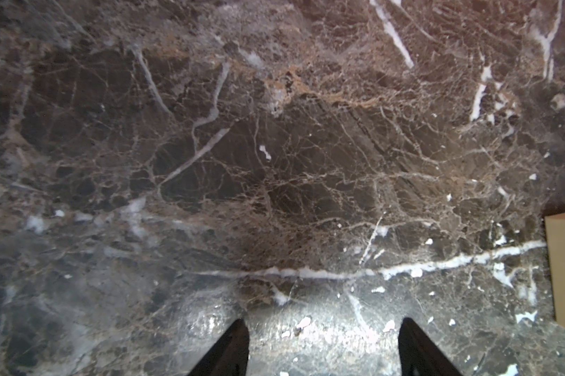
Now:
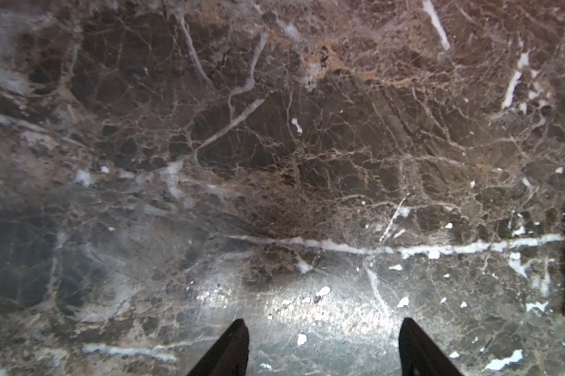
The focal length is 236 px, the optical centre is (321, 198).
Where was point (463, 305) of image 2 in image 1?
[451, 322]
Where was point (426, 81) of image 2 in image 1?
[393, 99]
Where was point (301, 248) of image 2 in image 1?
[277, 278]
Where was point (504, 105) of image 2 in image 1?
[472, 118]
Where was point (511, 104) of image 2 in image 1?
[479, 115]
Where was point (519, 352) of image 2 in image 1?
[513, 367]
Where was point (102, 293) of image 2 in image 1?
[58, 349]
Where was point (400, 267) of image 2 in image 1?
[383, 289]
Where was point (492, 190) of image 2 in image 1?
[469, 201]
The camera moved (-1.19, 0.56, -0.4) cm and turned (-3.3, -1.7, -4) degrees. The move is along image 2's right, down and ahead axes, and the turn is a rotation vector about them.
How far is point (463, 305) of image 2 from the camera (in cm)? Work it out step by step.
Match in image 1: (451, 322)
Lens distortion: small, but non-square pixels can throw off triangulation
Depth by eye ≈ 16.4 cm
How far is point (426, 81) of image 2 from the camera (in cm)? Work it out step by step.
Match in image 1: (393, 99)
Lens distortion: small, but non-square pixels can throw off triangulation
Depth by eye ≈ 15.0 cm
